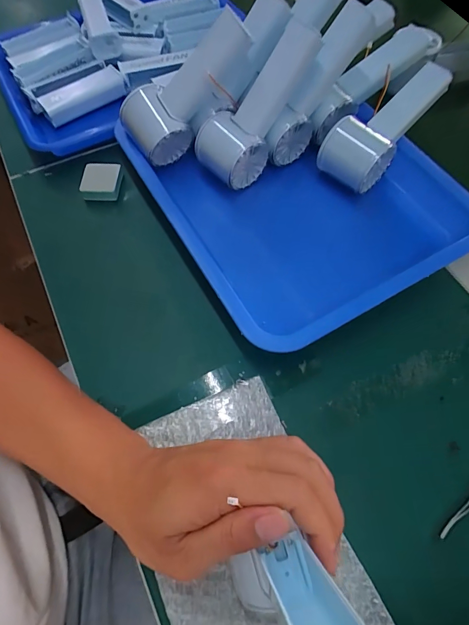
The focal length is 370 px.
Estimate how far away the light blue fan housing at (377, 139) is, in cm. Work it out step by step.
Edges: (431, 62), (340, 182)
Real span ≈ 15.6 cm
Span in pixels = √((431 - 340)² + (182 - 62)²) = 151 px
Depth = focal length · real span / span in pixels = 370 · 15.6 / 151 = 38.2 cm
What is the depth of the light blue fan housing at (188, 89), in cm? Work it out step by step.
Edges: (135, 144), (251, 38)
Real span ≈ 15.5 cm
Span in pixels = √((251 - 135)² + (144 - 38)²) = 157 px
Depth = focal length · real span / span in pixels = 370 · 15.5 / 157 = 36.5 cm
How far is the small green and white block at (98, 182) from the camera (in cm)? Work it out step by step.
Edges: (80, 182), (121, 181)
Real span ≈ 4.4 cm
Span in pixels = √((121 - 80)² + (182 - 181)²) = 41 px
Depth = focal length · real span / span in pixels = 370 · 4.4 / 41 = 39.7 cm
